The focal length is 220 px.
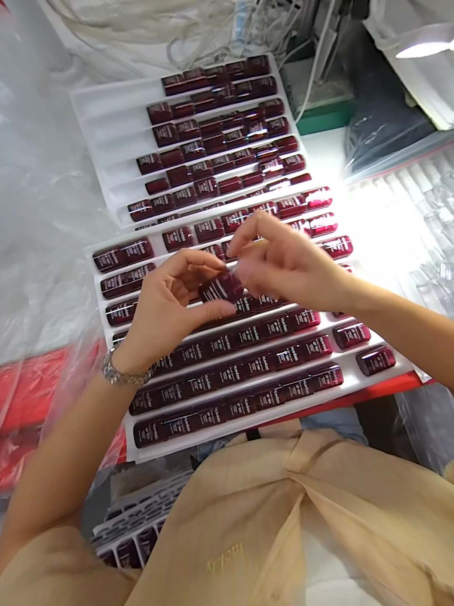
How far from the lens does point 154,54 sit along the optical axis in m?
0.506

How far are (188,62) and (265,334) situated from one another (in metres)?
0.601

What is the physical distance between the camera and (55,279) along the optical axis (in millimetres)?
418

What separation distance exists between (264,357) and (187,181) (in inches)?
13.47

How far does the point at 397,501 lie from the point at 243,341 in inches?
9.00

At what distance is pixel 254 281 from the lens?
0.187m

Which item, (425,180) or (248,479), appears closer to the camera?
(248,479)

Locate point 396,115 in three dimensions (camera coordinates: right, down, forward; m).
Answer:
(0.321, -0.354, 0.415)

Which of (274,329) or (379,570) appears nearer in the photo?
(379,570)

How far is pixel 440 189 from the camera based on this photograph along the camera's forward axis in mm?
437

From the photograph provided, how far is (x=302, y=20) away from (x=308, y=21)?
11 mm

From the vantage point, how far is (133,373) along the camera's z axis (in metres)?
0.208

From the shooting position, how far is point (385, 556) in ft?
0.529

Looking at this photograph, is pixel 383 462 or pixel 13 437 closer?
pixel 383 462

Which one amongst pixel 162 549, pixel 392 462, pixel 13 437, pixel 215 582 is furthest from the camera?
pixel 13 437

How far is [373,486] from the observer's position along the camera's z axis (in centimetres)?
25.1

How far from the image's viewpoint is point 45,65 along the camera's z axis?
1.249 ft

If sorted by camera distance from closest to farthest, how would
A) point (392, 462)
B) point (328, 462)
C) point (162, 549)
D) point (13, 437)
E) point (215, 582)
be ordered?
point (215, 582), point (162, 549), point (392, 462), point (328, 462), point (13, 437)

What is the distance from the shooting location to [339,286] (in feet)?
0.590

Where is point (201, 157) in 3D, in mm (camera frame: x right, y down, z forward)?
(-48, -278, 418)

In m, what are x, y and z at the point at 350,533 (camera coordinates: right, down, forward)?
(0.101, 0.189, 0.180)

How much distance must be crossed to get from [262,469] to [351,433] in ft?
0.776

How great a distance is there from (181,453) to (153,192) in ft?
2.329
